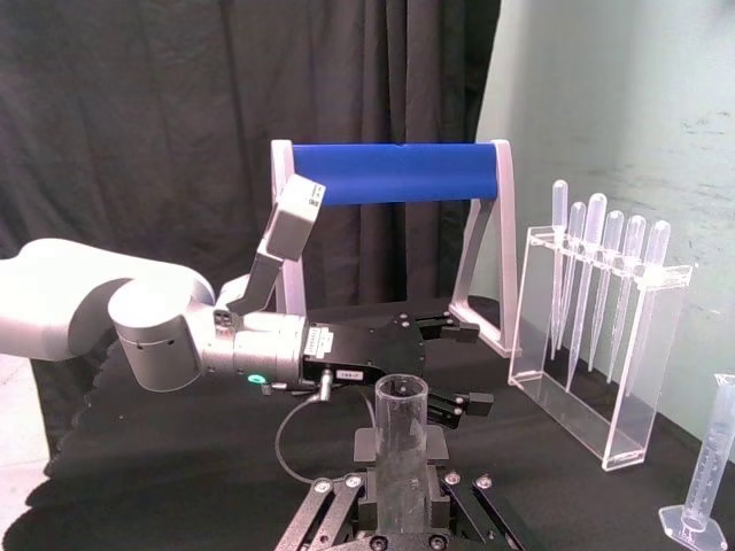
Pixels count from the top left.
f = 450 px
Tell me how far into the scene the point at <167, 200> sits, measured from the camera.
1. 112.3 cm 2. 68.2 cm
1. 112.3 cm
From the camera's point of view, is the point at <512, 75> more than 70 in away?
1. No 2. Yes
1. No
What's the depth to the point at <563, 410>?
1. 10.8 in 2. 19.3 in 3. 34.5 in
2. 19.3 in
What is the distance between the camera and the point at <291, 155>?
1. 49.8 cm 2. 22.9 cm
1. 49.8 cm
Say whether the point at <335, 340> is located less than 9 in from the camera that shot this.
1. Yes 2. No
2. No
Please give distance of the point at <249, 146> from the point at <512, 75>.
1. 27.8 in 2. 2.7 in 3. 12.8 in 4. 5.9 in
1. 27.8 in
